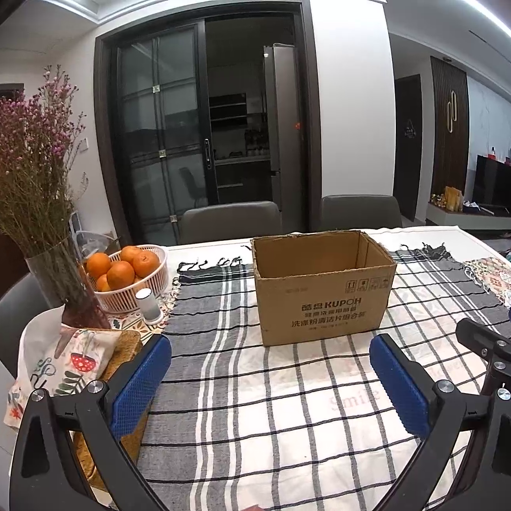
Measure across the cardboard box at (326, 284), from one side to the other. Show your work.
Actual size ~ 20.5 cm
Edge pixels: (321, 232), (332, 337)
Size in pixels = sqrt((332 - 321)**2 + (337 - 232)**2) = 106 px
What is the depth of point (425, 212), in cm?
258.8
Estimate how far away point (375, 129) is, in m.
1.38
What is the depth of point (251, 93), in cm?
285.8
